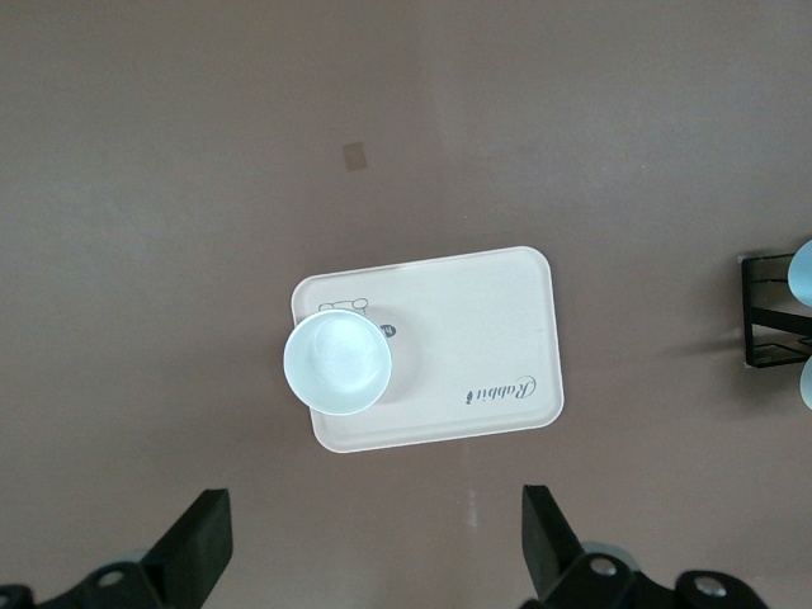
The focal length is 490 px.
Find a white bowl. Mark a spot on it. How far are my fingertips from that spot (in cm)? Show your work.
Where the fingertips would meet: at (379, 495), depth: about 16.4 cm
White bowl: at (336, 352), depth: about 57.9 cm
Ahead = object depth - fingertip depth = 57.9 - 16.4 = 41.5 cm
Right of the fingertips: about -7.6 cm
Down from the fingertips: about -1.3 cm
Straight-line distance = sqrt(ahead^2 + right^2 + down^2) = sqrt(41.5^2 + (-7.6)^2 + (-1.3)^2) = 42.2 cm
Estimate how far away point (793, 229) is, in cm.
56.2
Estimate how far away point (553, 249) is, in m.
0.572
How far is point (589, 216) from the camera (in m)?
0.566
